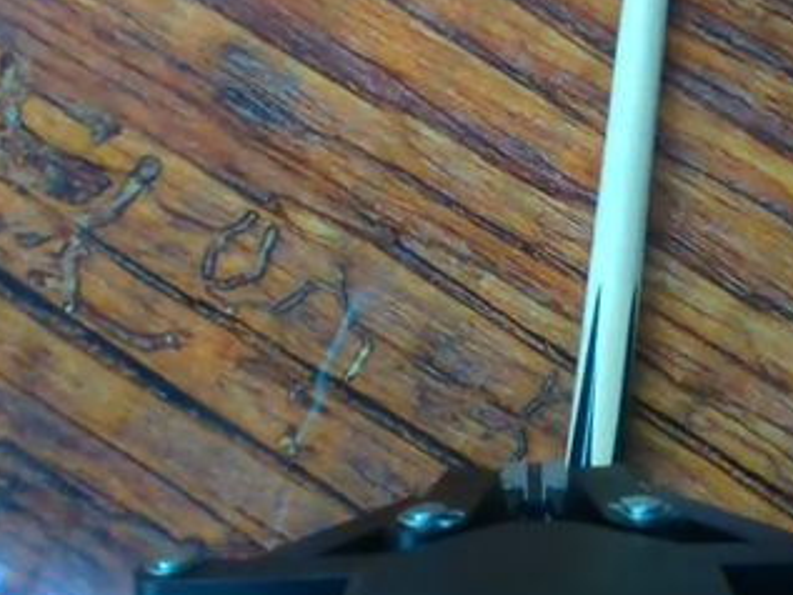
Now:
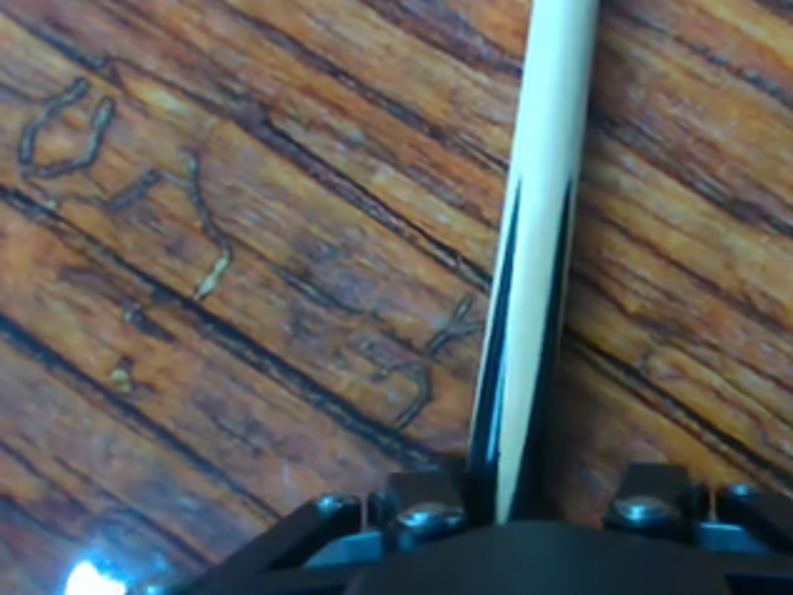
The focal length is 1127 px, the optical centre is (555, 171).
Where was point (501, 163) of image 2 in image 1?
[578, 270]
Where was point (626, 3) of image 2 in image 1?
[669, 148]
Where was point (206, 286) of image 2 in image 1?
[352, 370]
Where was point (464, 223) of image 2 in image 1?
[549, 317]
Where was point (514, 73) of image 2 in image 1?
[586, 201]
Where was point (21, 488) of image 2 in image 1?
[209, 533]
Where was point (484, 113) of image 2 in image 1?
[562, 232]
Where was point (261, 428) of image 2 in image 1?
[397, 479]
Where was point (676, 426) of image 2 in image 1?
[712, 465]
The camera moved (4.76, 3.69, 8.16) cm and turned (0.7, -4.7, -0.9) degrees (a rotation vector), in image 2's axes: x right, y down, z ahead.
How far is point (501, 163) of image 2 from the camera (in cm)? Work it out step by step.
In image 1: (578, 270)
Lens distortion: small
With the camera's turn undone = (578, 270) rotated by (-0.7, 4.7, 0.9) degrees = (669, 286)
Parallax in x = 669 - 501 = 168 px
Pixels from centre = 669 - 555 = 114 px
Depth = (focal length * move right - pixels from centre * move ahead) / parallax = (1127 * 4.76 - 114 * 8.16) / 168 = (5364.52 - 930.24) / 168 = 4434.28 / 168 = 26.4 cm
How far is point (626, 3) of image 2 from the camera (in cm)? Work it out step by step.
In image 1: (669, 148)
Lens distortion: small
With the camera's turn undone = (669, 148) rotated by (-0.7, 4.7, 0.9) degrees = (764, 164)
Parallax in y = 164 - 3 = 161 px
Pixels from centre = 164 - 171 = -7 px
Depth = (focal length * move down - pixels from centre * move ahead) / parallax = (1127 * 3.69 - (-7) * 8.16) / 161 = (4158.63 - (-57.12)) / 161 = 4215.75 / 161 = 26.2 cm
